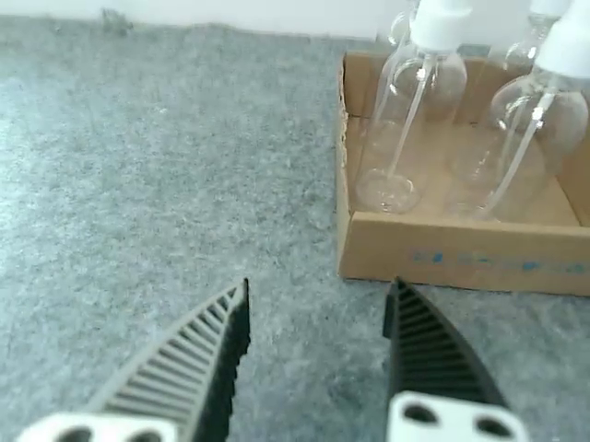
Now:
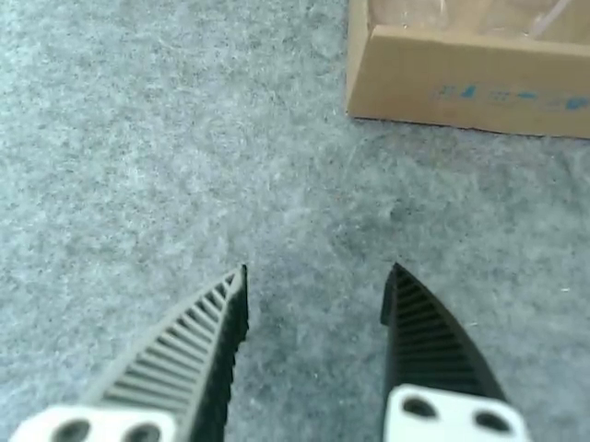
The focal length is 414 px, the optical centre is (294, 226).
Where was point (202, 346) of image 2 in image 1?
on the gripper
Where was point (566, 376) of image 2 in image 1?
out of view
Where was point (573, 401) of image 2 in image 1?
out of view
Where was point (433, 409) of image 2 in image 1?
on the gripper
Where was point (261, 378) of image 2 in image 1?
out of view
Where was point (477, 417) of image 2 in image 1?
on the gripper
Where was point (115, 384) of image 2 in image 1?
on the gripper
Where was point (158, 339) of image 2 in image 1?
on the gripper
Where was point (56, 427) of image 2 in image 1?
on the gripper
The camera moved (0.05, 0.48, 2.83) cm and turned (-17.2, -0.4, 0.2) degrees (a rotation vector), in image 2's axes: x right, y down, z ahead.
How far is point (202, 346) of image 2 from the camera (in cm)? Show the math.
Same point in image 1: it moves with the camera, so can't triangulate
Estimated depth ≈ 9.7 cm
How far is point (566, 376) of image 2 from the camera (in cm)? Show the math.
Same point in image 1: out of view, so can't triangulate
Estimated depth ≈ 16.8 cm
